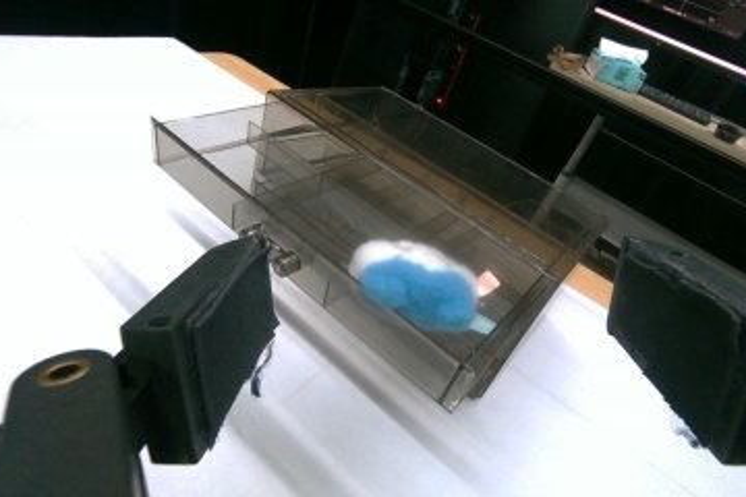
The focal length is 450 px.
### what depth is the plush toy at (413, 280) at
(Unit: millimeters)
196 millimeters.

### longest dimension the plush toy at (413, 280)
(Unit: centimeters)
6.3 centimeters.

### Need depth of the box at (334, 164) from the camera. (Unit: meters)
0.293 meters.

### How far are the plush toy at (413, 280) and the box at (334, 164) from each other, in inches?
5.1 inches.

